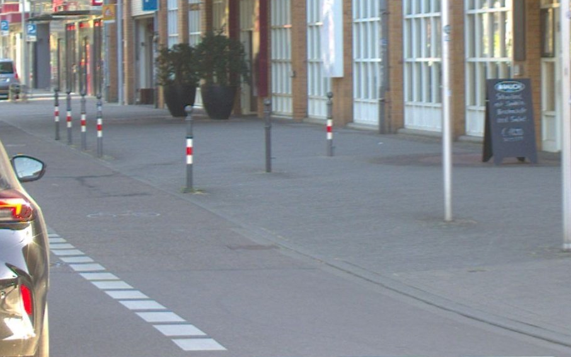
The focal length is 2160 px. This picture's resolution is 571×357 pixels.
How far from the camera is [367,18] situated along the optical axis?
43.7m

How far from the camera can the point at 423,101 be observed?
40.0m

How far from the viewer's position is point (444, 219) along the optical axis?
20.9m

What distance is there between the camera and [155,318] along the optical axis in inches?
535

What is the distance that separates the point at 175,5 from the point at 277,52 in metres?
15.8

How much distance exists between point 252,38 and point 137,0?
2695 centimetres

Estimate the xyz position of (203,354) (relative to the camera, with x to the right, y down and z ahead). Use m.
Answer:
(-0.46, 0.97, 12.07)

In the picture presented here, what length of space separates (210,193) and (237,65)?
2629 centimetres

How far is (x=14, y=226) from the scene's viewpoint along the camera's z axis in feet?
31.2

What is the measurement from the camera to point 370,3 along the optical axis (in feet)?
143

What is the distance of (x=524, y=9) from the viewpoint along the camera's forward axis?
34.3 meters

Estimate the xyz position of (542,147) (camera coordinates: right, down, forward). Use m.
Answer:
(3.45, -0.41, 29.15)

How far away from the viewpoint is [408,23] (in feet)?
132

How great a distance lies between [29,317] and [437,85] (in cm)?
3028

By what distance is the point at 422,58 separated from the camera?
39969 mm

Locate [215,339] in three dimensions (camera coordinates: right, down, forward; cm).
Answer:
(-41, 93, 1265)
